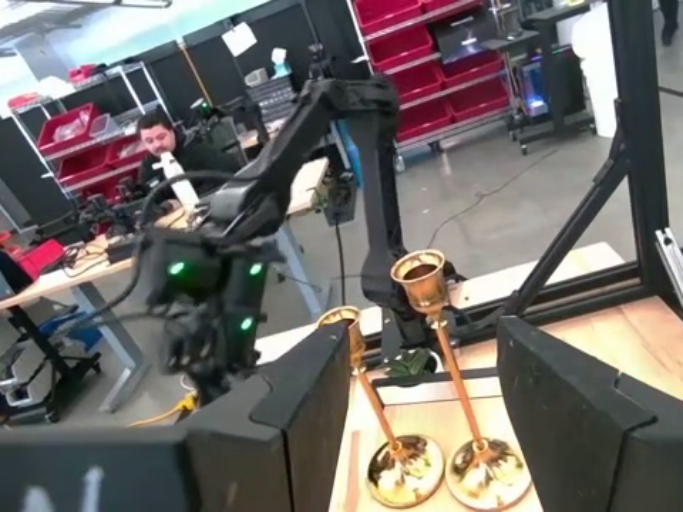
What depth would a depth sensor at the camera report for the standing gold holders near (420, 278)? 0.25 m
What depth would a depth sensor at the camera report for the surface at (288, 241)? 2.51 m
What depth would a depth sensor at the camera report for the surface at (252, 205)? 0.50 m
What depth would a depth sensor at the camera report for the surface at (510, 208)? 3.10 m
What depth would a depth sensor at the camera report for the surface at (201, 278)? 0.46 m
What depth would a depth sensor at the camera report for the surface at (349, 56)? 4.57 m
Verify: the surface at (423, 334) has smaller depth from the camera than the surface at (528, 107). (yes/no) Yes
